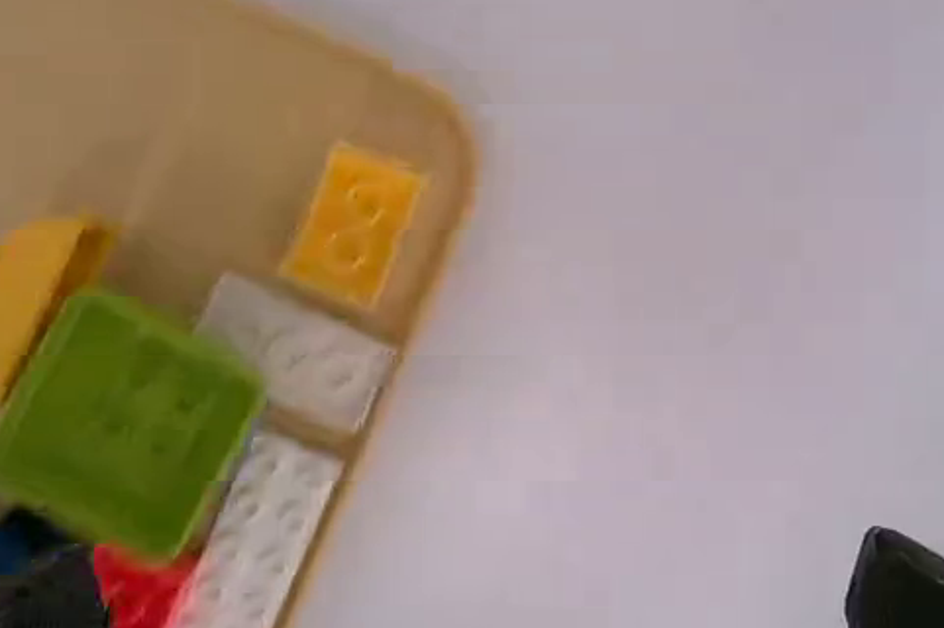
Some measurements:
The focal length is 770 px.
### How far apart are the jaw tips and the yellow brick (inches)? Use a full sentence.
The yellow brick is located 7 in from the end effector's fingertips.

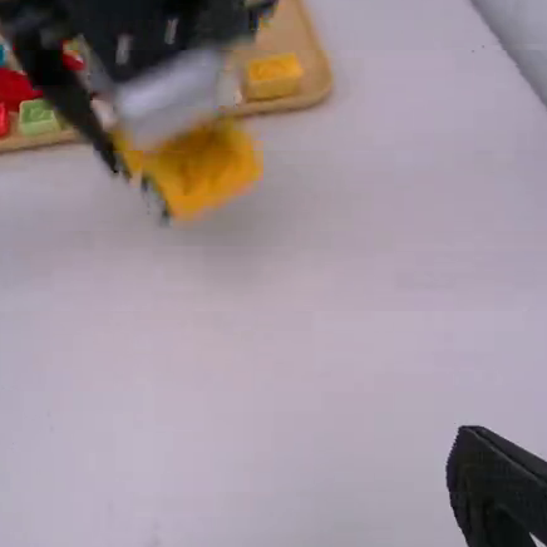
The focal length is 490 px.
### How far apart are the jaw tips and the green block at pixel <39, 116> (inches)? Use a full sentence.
The green block at pixel <39, 116> is located 16 in from the end effector's fingertips.

